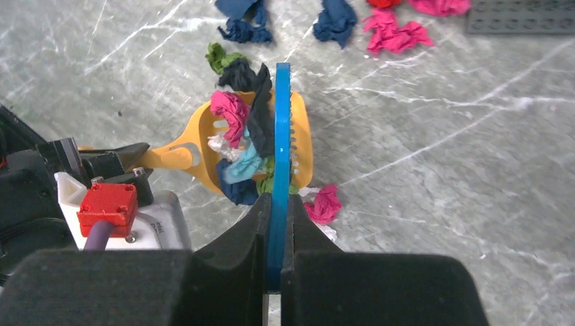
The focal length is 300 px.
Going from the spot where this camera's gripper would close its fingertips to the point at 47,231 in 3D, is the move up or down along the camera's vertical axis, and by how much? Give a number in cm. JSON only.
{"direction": "down", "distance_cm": 2.3}

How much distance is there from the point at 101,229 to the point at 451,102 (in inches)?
13.48

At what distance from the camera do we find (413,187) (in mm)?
352

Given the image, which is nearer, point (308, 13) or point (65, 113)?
point (308, 13)

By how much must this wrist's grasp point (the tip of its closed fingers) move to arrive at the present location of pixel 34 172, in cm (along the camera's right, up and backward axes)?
(-14.9, 1.2, -2.5)

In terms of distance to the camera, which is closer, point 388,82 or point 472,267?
point 388,82

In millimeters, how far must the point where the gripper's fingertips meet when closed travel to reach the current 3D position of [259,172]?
125

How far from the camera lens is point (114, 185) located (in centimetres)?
12.6

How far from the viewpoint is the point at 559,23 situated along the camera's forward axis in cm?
28.3

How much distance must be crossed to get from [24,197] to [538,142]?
0.456 metres

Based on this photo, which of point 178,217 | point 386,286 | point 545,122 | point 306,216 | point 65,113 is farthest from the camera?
point 65,113

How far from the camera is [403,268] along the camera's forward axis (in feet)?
0.110

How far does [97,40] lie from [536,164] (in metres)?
0.547

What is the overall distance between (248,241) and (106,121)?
395mm

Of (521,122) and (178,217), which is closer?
(178,217)

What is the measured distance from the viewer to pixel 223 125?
299 millimetres

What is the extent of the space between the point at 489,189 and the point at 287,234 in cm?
33.9

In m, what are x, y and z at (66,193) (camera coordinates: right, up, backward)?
(-0.122, -0.017, -0.157)

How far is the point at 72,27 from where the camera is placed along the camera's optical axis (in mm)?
370

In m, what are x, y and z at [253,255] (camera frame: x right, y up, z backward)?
(-0.010, -0.024, -0.075)

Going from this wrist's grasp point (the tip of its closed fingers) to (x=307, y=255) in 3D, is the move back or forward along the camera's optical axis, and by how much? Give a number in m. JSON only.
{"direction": "back", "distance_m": 0.114}

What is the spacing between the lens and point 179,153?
26.2 centimetres

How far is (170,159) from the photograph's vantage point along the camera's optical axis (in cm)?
26.4

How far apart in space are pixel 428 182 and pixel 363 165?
0.080m

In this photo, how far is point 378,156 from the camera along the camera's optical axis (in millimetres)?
351

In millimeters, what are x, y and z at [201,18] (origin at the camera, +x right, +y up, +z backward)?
(-109, 169, -345)

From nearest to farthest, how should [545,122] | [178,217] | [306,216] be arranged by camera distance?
1. [306,216]
2. [178,217]
3. [545,122]
